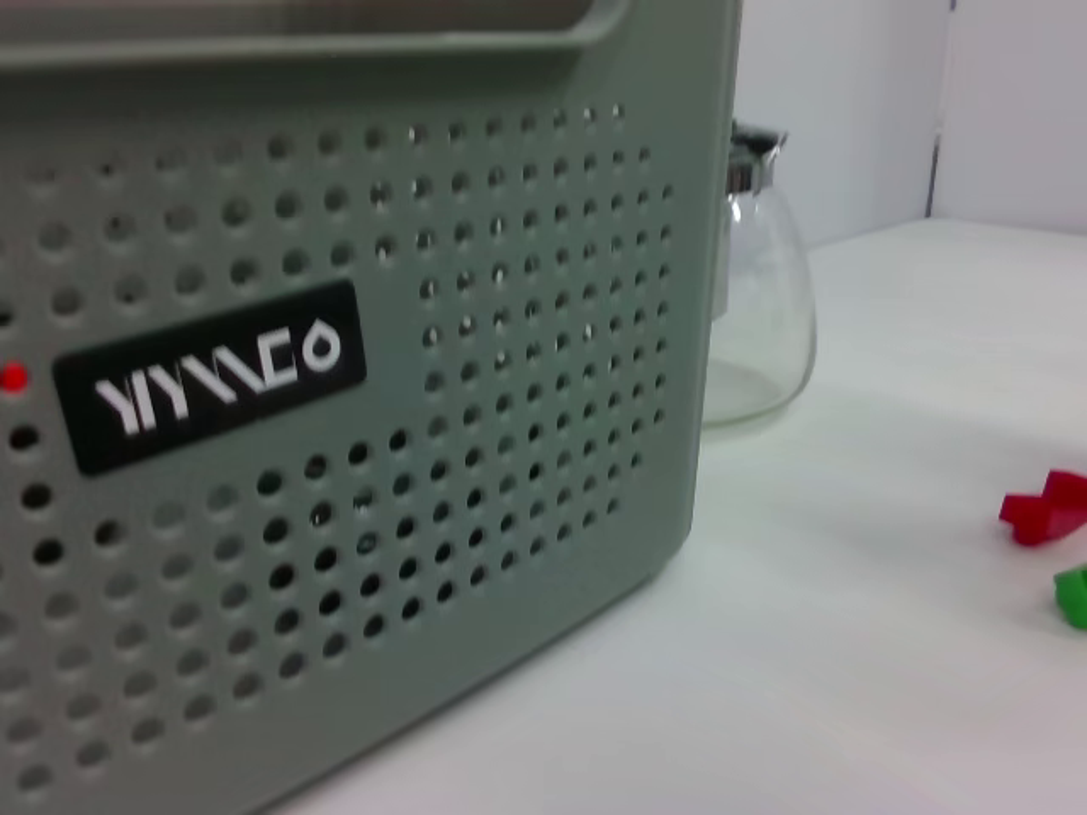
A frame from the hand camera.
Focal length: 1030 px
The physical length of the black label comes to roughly 0.057 m.
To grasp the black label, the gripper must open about 0.021 m.
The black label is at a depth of 0.181 m.
